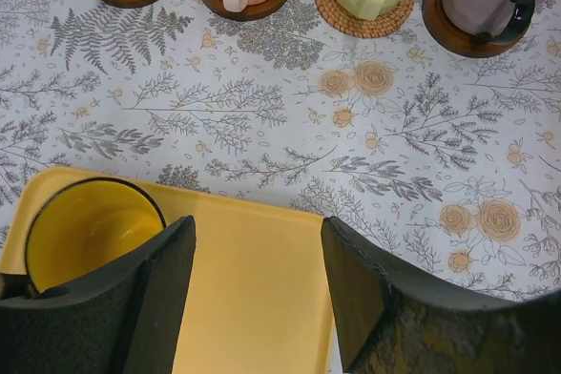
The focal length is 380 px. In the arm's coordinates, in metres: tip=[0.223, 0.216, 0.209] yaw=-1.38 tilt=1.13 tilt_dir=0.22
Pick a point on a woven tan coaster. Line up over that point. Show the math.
Woven tan coaster: at (336, 15)
Going straight down, the gripper lands at: (271, 255)
Offset right in the picture ≈ 0.071 m
Offset up in the picture ≈ 0.249 m
Picture right, in the arm's axes = (cos(yaw), sin(yaw)) = (cos(-1.38), sin(-1.38)) = (0.190, -0.982)
Picture up, in the arm's axes = (-sin(yaw), cos(yaw)) = (0.982, 0.190)
Move = offset right × picture right + offset up × picture up = 0.071 × (0.190, -0.982) + 0.249 × (0.982, 0.190) = (0.258, -0.022) m
New position = tip + move = (0.223, 0.216) + (0.258, -0.022) = (0.481, 0.194) m
Length of the move = √(0.258² + (-0.022)²) = 0.259 m
Lined up already (within 0.02 m)? 0.259 ≥ 0.02, so no
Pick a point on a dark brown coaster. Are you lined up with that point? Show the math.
Dark brown coaster: at (253, 12)
Going straight down, the gripper lands at: (271, 255)
Offset right in the picture ≈ -0.018 m
Offset up in the picture ≈ 0.250 m
Picture right, in the arm's axes = (cos(yaw), sin(yaw)) = (cos(-1.38), sin(-1.38)) = (0.190, -0.982)
Picture up, in the arm's axes = (-sin(yaw), cos(yaw)) = (0.982, 0.190)
Move = offset right × picture right + offset up × picture up = -0.018 × (0.190, -0.982) + 0.250 × (0.982, 0.190) = (0.242, 0.065) m
New position = tip + move = (0.223, 0.216) + (0.242, 0.065) = (0.465, 0.281) m
Length of the move = √(0.242² + 0.065²) = 0.251 m
Lined up (within 0.02 m)? 0.251 ≥ 0.02, so no
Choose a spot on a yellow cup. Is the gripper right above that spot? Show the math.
Yellow cup: at (100, 218)
Going straight down, the gripper lands at: (271, 255)
Offset right in the picture ≈ -0.132 m
Offset up in the picture ≈ 0.024 m
Picture right, in the arm's axes = (cos(yaw), sin(yaw)) = (cos(-1.38), sin(-1.38)) = (0.190, -0.982)
Picture up, in the arm's axes = (-sin(yaw), cos(yaw)) = (0.982, 0.190)
Move = offset right × picture right + offset up × picture up = -0.132 × (0.190, -0.982) + 0.024 × (0.982, 0.190) = (-0.002, 0.134) m
New position = tip + move = (0.223, 0.216) + (-0.002, 0.134) = (0.221, 0.350) m
Length of the move = √((-0.002)² + 0.134²) = 0.134 m
Lined up (within 0.02 m)? 0.134 ≥ 0.02, so no
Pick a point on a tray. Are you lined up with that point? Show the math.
Tray: at (258, 327)
Going straight down, the gripper lands at: (271, 255)
Offset right in the picture ≈ -0.012 m
Offset up in the picture ≈ -0.063 m
Picture right, in the arm's axes = (cos(yaw), sin(yaw)) = (cos(-1.38), sin(-1.38)) = (0.190, -0.982)
Picture up, in the arm's axes = (-sin(yaw), cos(yaw)) = (0.982, 0.190)
Move = offset right × picture right + offset up × picture up = -0.012 × (0.190, -0.982) + (-0.063) × (0.982, 0.190) = (-0.064, 0.000) m
New position = tip + move = (0.223, 0.216) + (-0.064, 0.000) = (0.159, 0.216) m
Length of the move = √((-0.064)² + 0.000²) = 0.064 m
Lined up (within 0.02 m)? 0.064 ≥ 0.02, so no
